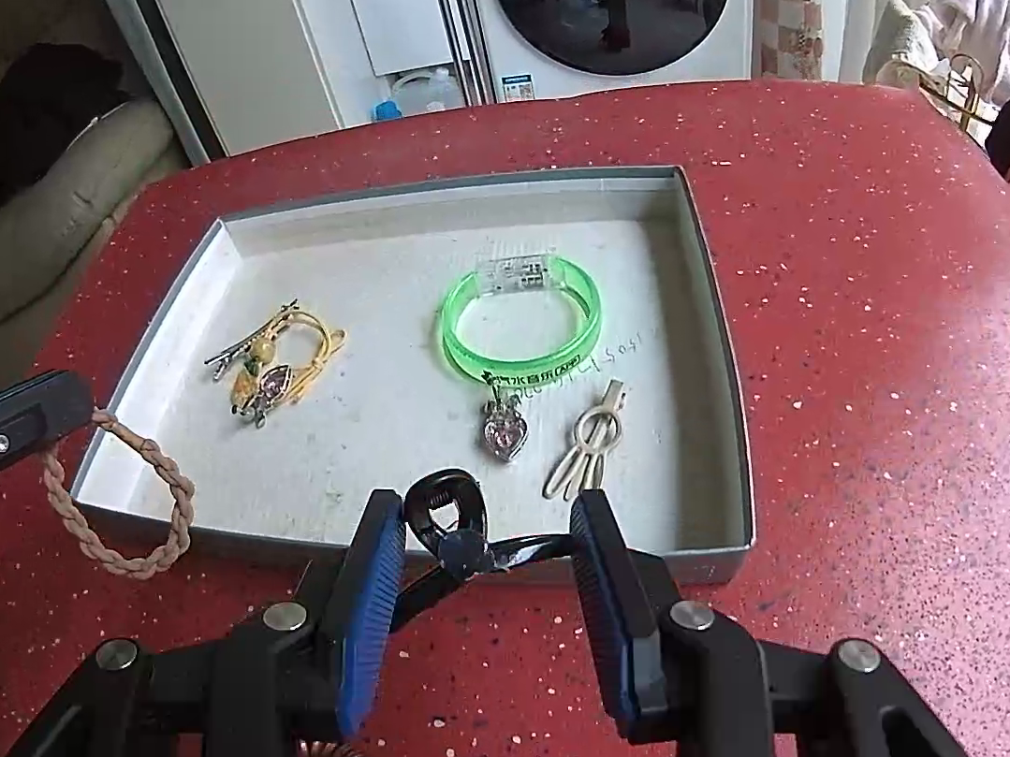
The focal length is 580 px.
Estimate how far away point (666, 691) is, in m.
0.064
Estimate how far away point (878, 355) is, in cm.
22.9
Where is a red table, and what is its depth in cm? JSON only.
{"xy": [922, 428], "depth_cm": 20.1}
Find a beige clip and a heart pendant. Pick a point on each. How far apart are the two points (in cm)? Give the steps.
Beige clip: at (590, 442), depth ≈ 22.6 cm
Heart pendant: at (503, 434), depth ≈ 23.5 cm
Gap in the image plane ≈ 3.5 cm
Depth gap = 23.5 - 22.6 = 0.9 cm
Total distance = √(gap in the image plane² + depth gap²) = √(3.5² + 0.9²) = 3.6 cm
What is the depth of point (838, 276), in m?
0.263
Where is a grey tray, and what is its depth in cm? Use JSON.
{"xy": [725, 381], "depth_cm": 20.9}
